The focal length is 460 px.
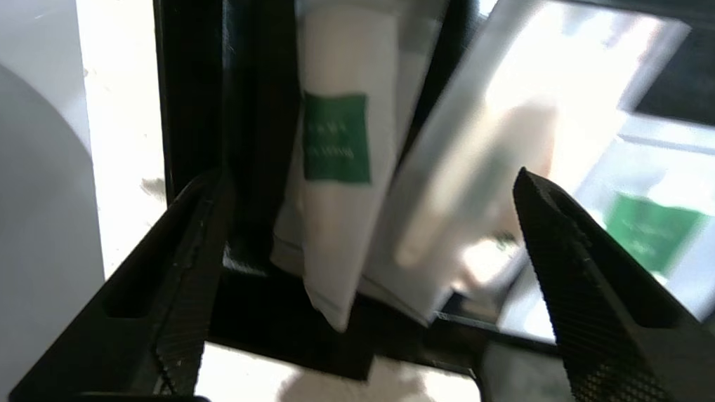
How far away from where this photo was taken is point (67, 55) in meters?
0.429

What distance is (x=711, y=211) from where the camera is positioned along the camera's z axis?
0.512ft

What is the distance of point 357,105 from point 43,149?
2.933 feet

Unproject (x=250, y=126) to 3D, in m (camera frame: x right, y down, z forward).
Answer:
(-0.042, -0.028, 0.174)

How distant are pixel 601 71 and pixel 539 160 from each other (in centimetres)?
3.2

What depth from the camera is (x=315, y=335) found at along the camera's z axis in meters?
0.185

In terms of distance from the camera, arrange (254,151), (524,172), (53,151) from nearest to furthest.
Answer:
(524,172), (254,151), (53,151)

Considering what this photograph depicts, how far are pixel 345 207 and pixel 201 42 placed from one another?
7.2cm

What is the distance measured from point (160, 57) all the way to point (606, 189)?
14.7cm

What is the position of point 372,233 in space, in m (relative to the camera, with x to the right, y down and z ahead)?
(0.005, 0.013, 0.183)

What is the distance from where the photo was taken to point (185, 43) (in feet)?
0.447

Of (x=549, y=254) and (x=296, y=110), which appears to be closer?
(x=549, y=254)

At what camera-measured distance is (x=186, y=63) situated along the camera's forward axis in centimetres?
13.9

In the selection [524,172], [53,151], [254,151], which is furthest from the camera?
[53,151]

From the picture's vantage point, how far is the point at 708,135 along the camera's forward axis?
0.147m

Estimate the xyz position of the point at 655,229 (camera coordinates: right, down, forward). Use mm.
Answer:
(101, 10, 160)

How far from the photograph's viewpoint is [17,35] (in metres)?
0.428

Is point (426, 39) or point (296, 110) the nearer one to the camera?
point (426, 39)

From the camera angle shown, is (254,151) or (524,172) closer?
(524,172)

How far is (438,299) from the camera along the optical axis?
186 millimetres

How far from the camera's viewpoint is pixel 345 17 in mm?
134

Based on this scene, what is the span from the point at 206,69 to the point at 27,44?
401 millimetres
